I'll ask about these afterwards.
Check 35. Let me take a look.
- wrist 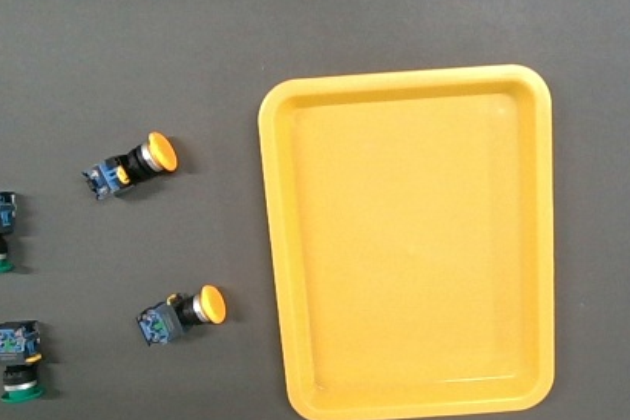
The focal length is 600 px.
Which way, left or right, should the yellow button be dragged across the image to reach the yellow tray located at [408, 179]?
right
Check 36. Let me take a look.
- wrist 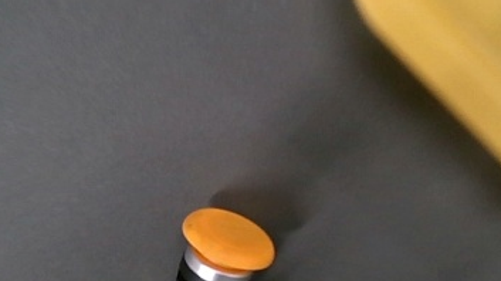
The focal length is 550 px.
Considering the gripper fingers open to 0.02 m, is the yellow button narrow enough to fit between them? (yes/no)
no
